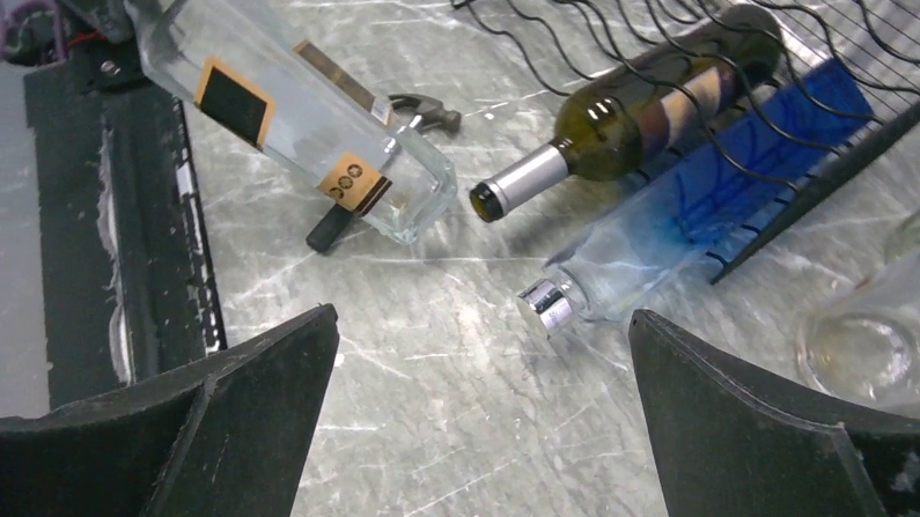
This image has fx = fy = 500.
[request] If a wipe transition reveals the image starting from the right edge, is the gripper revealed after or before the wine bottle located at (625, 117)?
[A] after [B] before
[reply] A
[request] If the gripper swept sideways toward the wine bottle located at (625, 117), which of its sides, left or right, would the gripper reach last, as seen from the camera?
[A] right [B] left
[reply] A
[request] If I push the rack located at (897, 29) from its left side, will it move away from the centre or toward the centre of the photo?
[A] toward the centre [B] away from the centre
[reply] B
